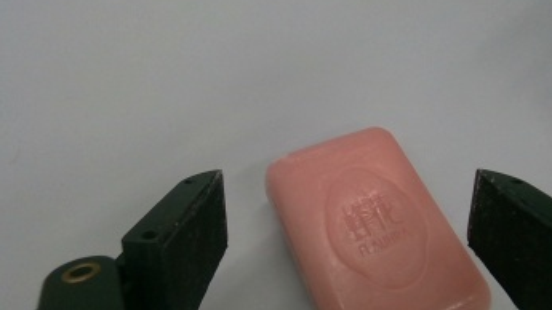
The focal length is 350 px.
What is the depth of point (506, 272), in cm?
8.3
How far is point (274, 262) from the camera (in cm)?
13.4
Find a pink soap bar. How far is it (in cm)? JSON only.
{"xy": [397, 288], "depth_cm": 10.6}
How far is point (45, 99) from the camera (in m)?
0.17
